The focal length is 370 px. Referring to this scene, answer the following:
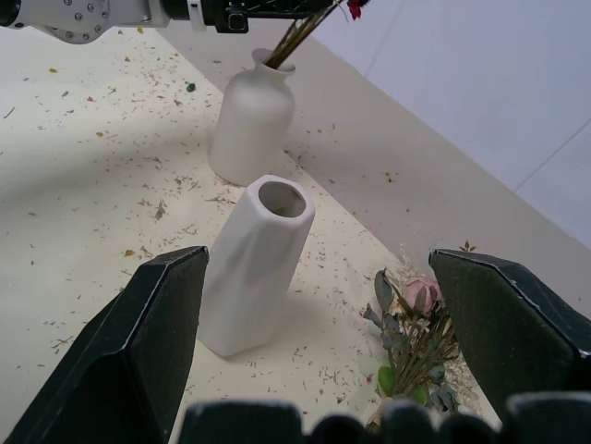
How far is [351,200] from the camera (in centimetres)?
47.6

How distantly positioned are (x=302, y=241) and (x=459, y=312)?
5.09 inches

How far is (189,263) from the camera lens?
8.9cm

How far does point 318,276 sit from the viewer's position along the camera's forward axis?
1.211 ft

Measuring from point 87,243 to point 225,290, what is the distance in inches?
5.70

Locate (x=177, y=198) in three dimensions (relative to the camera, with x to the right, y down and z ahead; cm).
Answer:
(-11.5, -2.3, 36.9)

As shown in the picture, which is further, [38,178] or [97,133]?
[97,133]

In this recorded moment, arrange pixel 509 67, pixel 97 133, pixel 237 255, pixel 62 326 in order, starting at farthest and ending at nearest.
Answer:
1. pixel 509 67
2. pixel 97 133
3. pixel 62 326
4. pixel 237 255

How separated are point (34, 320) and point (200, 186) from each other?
19.5 centimetres

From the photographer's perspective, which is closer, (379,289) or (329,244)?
(379,289)

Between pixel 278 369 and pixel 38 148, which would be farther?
pixel 38 148

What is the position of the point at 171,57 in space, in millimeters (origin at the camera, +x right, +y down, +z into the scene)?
(-182, -247, 549)

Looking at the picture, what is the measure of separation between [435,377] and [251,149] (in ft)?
0.885

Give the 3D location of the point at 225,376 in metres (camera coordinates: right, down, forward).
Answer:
(-0.049, 0.115, 0.271)

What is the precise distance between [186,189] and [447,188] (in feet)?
1.384

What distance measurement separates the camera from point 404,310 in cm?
33.0

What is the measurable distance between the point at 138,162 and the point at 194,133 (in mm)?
90

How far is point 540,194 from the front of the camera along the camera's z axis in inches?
25.69

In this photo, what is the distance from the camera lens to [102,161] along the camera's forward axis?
1.198ft

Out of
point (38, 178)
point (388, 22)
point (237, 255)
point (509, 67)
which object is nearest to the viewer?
point (237, 255)

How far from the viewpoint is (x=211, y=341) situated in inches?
10.67

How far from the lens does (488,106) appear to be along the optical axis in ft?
2.144

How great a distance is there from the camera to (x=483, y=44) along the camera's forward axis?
62.2cm
